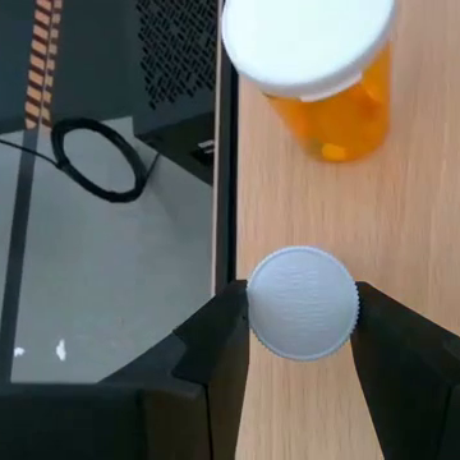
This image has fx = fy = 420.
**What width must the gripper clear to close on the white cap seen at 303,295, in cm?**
2.4 centimeters

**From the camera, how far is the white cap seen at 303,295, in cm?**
9.3 centimeters

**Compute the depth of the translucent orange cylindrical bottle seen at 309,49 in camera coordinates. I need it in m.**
0.100 meters

